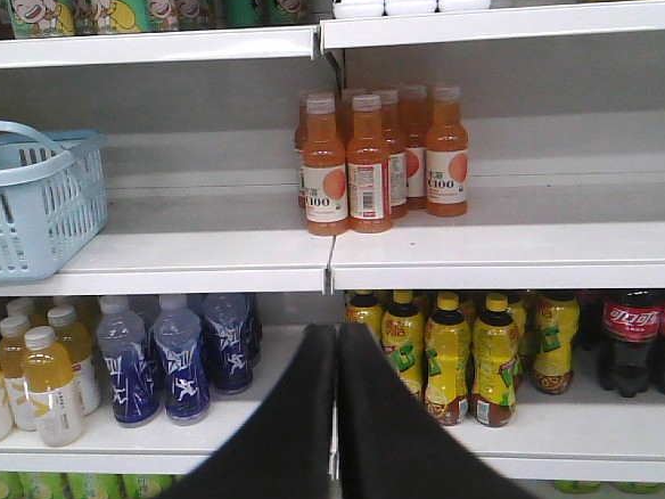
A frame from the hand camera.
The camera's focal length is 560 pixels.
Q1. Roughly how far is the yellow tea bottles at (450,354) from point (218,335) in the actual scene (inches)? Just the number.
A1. 14.9

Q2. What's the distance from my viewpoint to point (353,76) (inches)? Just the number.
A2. 38.7

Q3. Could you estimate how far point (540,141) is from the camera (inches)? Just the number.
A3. 38.7

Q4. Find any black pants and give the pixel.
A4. Not in frame

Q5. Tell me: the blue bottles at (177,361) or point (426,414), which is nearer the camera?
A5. point (426,414)

